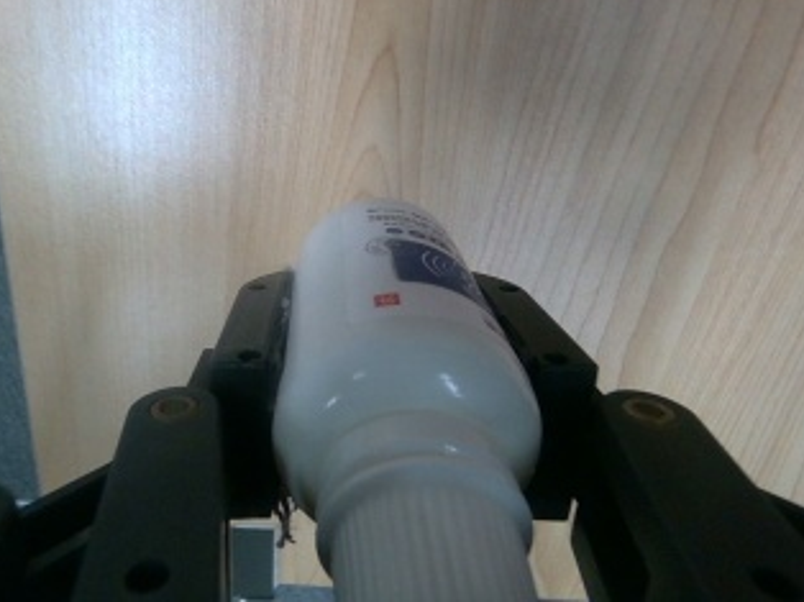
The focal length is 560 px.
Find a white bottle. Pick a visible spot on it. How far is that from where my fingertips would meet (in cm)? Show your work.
Where the fingertips would meet: pixel (365, 326), depth ≈ 11.2 cm
White bottle: pixel (408, 421), depth ≈ 6.3 cm
Ahead = object depth − fingertip depth = 6.3 − 11.2 = -4.9 cm
Right of the fingertips ≈ 0.1 cm
Down from the fingertips ≈ 0.8 cm
Total distance = √(ahead² + right² + down²) = √((-4.9)² + 0.1² + 0.8²) = 5.0 cm
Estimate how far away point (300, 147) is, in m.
0.183
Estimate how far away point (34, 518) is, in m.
0.065
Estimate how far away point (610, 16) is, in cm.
16.8
